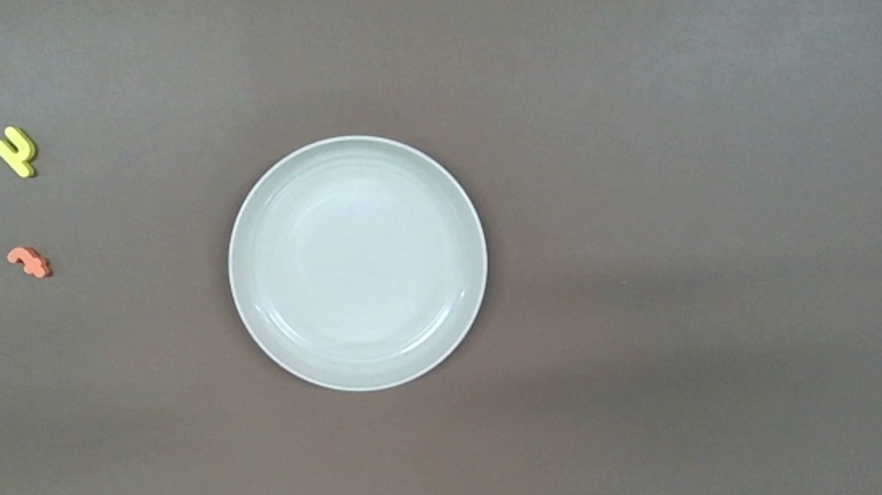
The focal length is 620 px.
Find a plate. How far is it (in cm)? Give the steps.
Position in the image: (360, 245)
Edges: (230, 263), (486, 263)
Apparent span = 486 − 230 = 256 px
Real span ≈ 19.7 cm
Depth = focal length × real span ÷ apparent span = 620 × 19.7 ÷ 256 = 47.7 cm
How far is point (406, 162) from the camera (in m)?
0.462
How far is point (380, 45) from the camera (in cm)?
45.5
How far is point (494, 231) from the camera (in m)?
0.492
